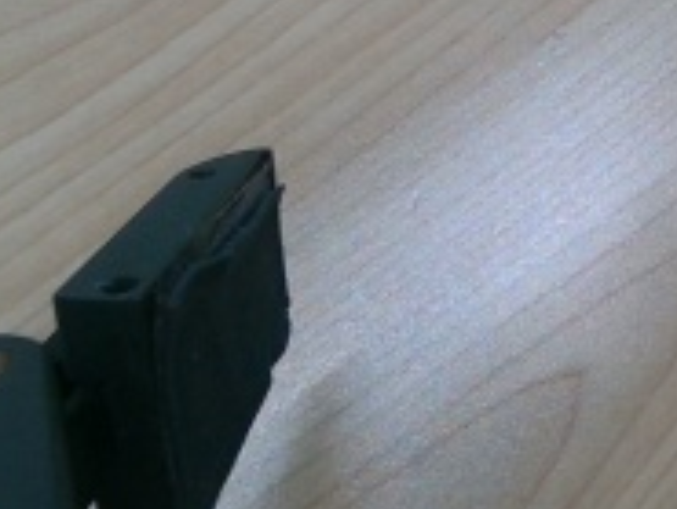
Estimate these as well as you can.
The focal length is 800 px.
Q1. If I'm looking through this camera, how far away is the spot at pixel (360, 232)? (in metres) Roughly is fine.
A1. About 0.14 m from the camera.

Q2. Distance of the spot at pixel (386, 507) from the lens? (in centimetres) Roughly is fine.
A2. Maybe 12 cm.

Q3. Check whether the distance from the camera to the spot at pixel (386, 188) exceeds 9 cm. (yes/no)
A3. yes

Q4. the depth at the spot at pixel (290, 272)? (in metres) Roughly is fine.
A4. About 0.14 m from the camera.

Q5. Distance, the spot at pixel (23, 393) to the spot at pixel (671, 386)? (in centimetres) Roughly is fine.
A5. I get 9 cm.

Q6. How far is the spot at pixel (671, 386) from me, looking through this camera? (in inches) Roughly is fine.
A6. I'd say 5 in.

